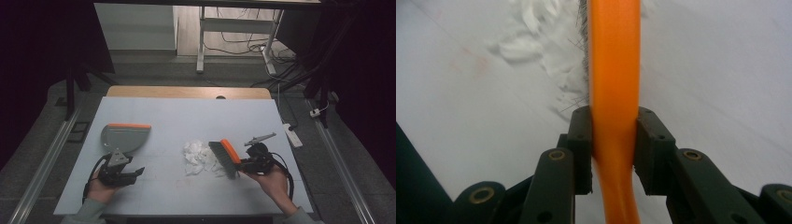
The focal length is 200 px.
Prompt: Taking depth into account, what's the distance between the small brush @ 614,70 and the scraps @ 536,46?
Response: 13.6 cm

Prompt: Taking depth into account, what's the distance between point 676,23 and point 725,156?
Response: 11.5 cm

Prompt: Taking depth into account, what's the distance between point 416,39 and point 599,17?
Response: 27.6 cm

